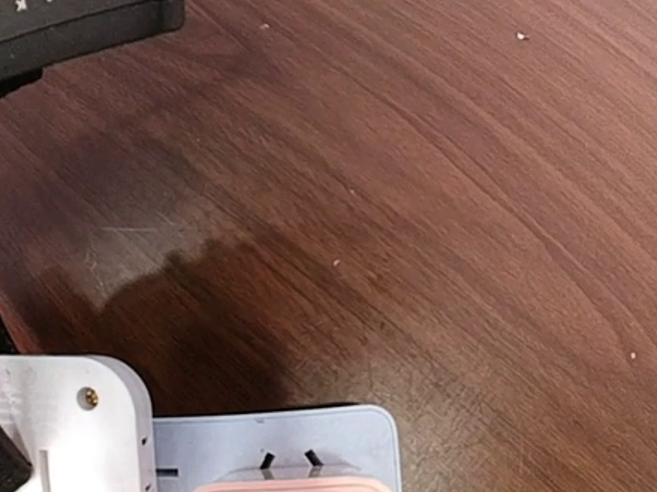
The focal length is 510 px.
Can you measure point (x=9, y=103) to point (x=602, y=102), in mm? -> 282 millimetres
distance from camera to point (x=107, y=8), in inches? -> 3.0 inches
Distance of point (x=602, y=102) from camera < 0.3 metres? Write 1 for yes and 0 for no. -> 1
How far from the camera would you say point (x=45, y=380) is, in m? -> 0.111 metres
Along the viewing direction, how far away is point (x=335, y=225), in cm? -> 18.4 centimetres
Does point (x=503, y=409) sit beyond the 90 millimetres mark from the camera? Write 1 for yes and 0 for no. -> 1
